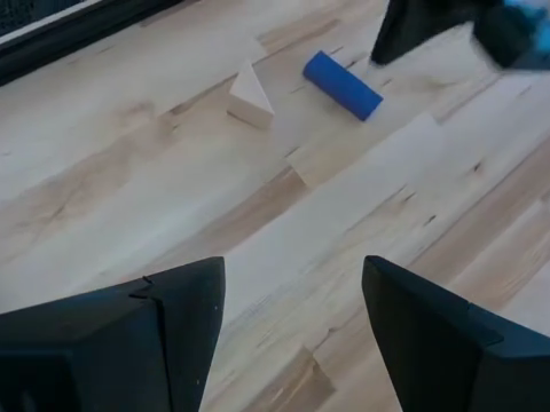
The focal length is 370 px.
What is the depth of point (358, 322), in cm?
29.2
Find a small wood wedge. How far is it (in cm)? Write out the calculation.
Location: (251, 98)
Edge pixels: (235, 78), (259, 128)
Apparent span = √((259 − 235)² + (128 − 78)²) = 55 px
Real span ≈ 4.7 cm
Depth = focal length × real span ÷ apparent span = 370 × 4.7 ÷ 55 = 31.6 cm
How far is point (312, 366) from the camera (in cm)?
27.7
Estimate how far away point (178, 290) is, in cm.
7.5
